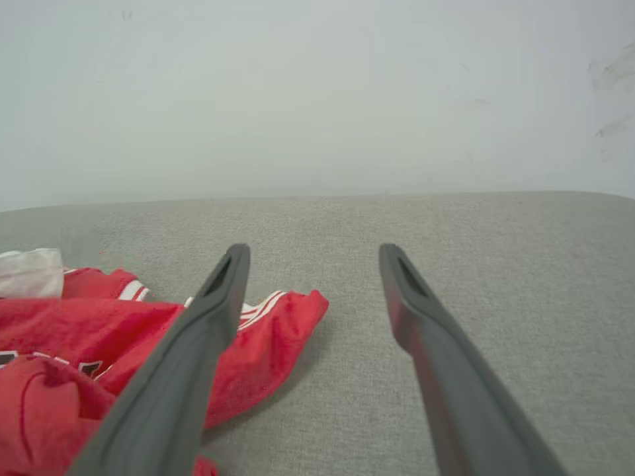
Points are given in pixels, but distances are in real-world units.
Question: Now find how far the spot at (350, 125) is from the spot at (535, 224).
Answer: The vector from the spot at (535, 224) to the spot at (350, 125) has a length of 12.8 in.

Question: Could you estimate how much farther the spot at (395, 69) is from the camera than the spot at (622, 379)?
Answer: The distance from the camera to the spot at (395, 69) exceeds that to the spot at (622, 379) by 11.2 in.

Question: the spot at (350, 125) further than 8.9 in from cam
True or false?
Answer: true

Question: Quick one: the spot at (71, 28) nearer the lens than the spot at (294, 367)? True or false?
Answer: false

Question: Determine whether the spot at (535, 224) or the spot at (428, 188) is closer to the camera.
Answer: In the comparison between the spot at (535, 224) and the spot at (428, 188), the closer to the camera is the spot at (535, 224).

